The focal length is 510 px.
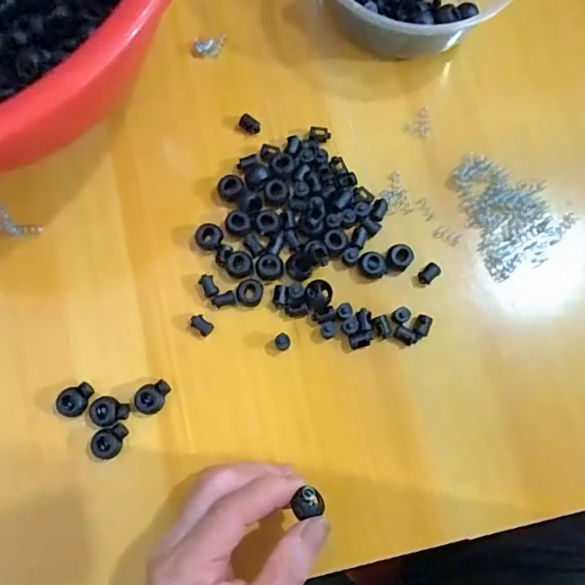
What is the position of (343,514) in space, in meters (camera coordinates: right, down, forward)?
(0.030, 0.131, 0.299)

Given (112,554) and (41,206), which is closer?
(112,554)

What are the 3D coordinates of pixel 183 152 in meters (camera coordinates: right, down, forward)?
(-0.075, -0.096, 0.348)

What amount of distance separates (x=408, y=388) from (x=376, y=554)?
0.098 metres

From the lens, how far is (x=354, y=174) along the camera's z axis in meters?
0.338

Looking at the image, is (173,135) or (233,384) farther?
(173,135)

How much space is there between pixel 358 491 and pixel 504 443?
96 mm

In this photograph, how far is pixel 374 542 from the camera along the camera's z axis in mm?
295

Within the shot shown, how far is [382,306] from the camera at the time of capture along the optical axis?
1.067 feet

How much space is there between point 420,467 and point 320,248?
0.147m

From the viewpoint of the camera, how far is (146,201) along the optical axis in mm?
341

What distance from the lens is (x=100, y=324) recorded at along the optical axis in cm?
32.5

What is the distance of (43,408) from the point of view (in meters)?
0.311

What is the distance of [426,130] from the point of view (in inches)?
13.80

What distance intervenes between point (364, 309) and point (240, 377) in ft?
0.295

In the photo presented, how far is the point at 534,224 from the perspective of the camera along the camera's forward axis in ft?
1.102

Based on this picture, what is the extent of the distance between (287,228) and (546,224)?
0.563 ft

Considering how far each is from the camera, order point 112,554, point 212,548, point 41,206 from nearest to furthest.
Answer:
1. point 212,548
2. point 112,554
3. point 41,206

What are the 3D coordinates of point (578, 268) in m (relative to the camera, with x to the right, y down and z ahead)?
(0.186, -0.016, 0.329)

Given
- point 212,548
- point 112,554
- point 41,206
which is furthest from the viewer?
point 41,206

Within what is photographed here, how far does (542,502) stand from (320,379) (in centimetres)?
15.3

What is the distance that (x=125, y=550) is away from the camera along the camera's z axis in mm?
299
